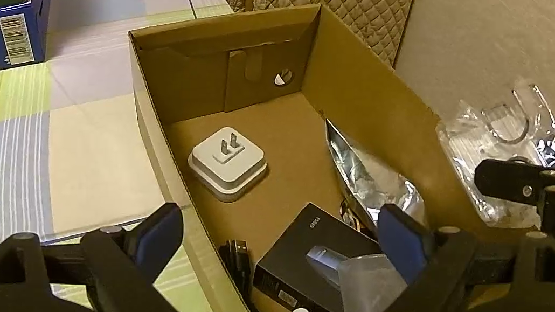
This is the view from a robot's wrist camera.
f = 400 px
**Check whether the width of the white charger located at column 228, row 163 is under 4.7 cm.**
No

